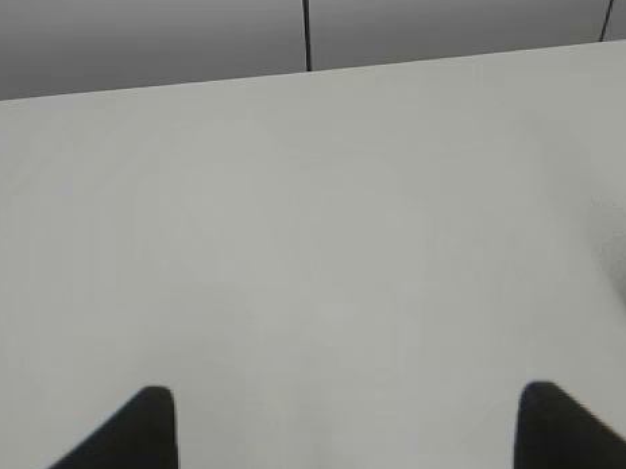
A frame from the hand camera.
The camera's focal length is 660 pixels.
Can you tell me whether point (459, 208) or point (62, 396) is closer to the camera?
point (62, 396)
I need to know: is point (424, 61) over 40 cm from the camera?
yes
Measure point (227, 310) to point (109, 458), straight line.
30 cm
